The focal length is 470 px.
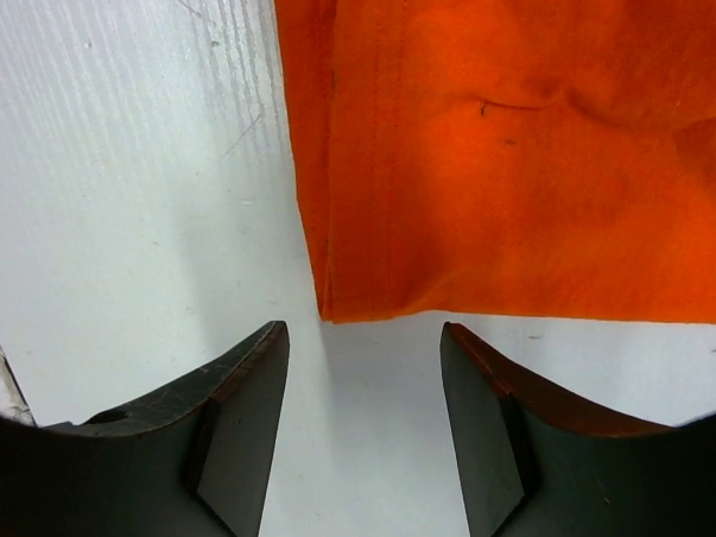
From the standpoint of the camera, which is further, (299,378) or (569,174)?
(299,378)

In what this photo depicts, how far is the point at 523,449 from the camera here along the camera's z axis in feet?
0.226

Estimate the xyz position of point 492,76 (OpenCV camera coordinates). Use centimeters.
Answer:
(4.0, -5.8, 14.0)

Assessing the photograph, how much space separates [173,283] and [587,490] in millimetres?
161

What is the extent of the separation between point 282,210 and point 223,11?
65mm

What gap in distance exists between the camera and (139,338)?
0.189m

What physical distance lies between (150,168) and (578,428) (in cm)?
15.4

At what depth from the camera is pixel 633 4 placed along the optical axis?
0.131 metres

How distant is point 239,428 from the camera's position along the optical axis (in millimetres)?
96

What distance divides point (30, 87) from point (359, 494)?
0.206 m

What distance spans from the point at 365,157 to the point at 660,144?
95 millimetres

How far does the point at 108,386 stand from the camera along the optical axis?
19.9 cm

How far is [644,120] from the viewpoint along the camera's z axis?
0.144 metres

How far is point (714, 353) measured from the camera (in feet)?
0.574

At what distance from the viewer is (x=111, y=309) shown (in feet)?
0.609

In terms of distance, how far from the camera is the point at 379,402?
193 millimetres

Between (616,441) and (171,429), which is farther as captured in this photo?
(171,429)

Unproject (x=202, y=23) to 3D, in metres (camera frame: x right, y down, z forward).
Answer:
(-0.049, -0.077, 0.145)

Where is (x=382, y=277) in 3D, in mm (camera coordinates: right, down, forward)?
(9, 3, 161)

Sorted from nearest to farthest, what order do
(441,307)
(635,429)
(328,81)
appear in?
(635,429), (328,81), (441,307)

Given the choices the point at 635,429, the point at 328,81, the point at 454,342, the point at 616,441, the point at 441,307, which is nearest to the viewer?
the point at 616,441

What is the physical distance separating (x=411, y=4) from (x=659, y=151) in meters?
0.092

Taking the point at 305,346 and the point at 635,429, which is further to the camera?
the point at 305,346
